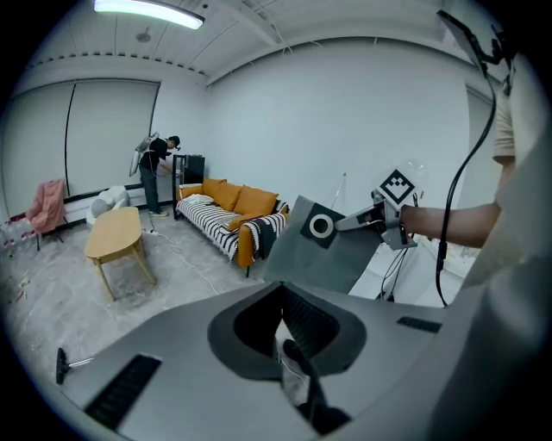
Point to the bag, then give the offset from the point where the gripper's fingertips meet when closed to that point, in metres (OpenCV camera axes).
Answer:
(341, 254), offset (0.139, 0.028, 0.175)

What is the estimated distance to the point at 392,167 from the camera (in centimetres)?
86.2

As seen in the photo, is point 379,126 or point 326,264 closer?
point 326,264

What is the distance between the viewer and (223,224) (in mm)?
1216

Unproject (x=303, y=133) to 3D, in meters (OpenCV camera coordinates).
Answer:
(0.259, -0.911, 1.223)

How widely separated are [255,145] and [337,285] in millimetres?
1797

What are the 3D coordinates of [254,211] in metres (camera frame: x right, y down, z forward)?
(-0.255, -0.093, 1.394)

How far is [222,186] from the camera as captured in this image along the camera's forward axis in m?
1.77

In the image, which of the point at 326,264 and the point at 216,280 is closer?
the point at 326,264

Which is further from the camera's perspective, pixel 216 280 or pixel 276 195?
pixel 276 195

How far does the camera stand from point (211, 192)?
1835mm

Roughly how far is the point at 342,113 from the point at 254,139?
110.9cm

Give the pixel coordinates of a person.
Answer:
(156,164)

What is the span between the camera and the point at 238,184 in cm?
191.1

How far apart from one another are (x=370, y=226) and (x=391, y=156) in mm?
1109

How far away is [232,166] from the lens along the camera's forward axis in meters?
1.91

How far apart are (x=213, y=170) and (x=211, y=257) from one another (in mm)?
1685

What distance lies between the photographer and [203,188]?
75.35 inches

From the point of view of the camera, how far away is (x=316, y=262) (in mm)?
313
